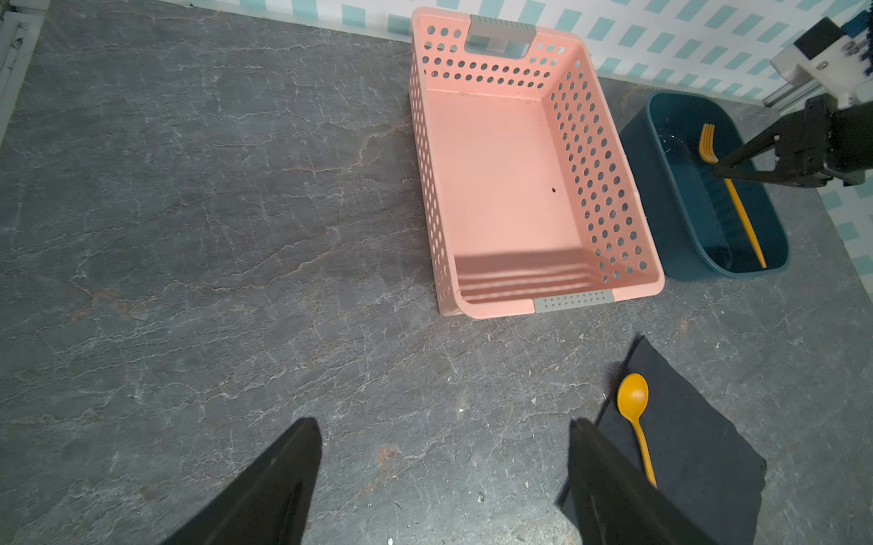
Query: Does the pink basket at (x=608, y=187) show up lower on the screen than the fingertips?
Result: no
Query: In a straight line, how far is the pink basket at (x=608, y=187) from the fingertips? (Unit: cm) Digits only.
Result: 33.1
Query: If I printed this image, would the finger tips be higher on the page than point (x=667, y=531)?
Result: yes
